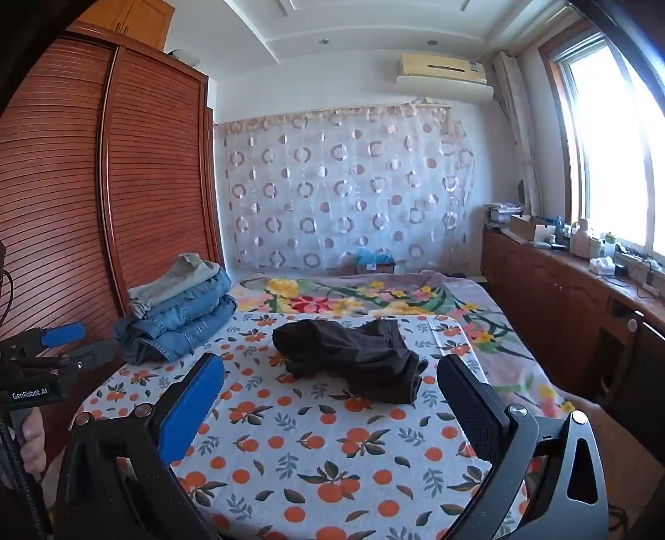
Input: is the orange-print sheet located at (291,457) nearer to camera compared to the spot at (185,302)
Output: Yes
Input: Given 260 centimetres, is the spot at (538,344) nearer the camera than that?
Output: Yes
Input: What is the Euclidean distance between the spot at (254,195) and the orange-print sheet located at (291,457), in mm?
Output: 2283 millimetres
